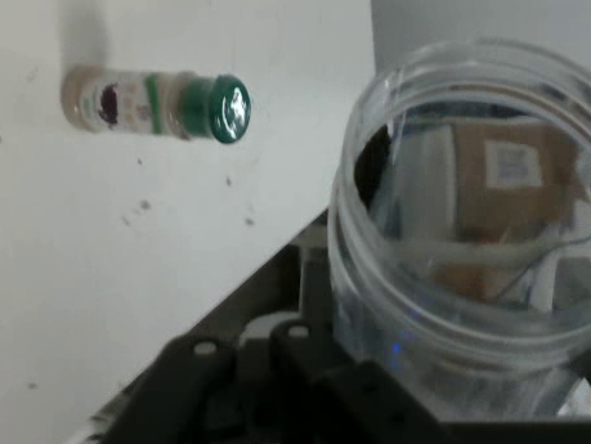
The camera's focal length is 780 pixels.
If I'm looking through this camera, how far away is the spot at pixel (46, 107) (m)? Close to 0.44 meters.
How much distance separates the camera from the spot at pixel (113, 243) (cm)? The spot at pixel (113, 243) sits about 50 centimeters away.
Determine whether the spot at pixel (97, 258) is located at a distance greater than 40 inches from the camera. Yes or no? No.
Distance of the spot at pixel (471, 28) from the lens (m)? About 1.07 meters from the camera.
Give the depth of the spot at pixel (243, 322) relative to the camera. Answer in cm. 162 centimeters.
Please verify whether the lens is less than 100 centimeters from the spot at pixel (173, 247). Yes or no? Yes.
